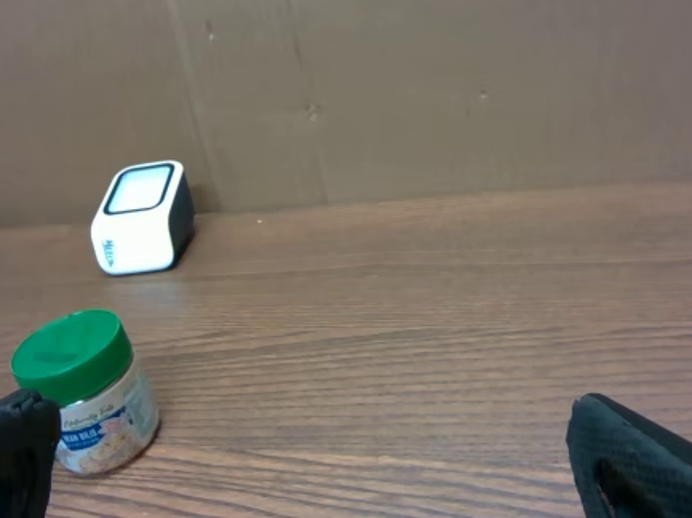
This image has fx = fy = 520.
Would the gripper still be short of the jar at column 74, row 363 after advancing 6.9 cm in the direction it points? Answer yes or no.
yes
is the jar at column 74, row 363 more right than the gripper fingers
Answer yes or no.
no
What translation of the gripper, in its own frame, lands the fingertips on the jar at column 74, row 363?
left: 14.4 cm, down: 12.2 cm, forward: 16.4 cm
